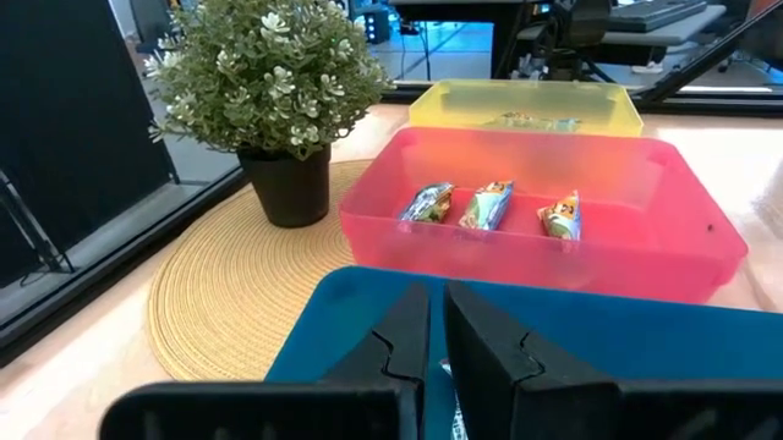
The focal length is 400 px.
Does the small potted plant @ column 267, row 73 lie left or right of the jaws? Left.
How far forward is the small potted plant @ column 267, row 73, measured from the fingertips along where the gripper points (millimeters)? About 213 mm.
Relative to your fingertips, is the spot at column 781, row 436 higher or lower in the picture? Lower.
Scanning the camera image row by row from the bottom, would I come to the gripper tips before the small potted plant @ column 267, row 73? Yes.
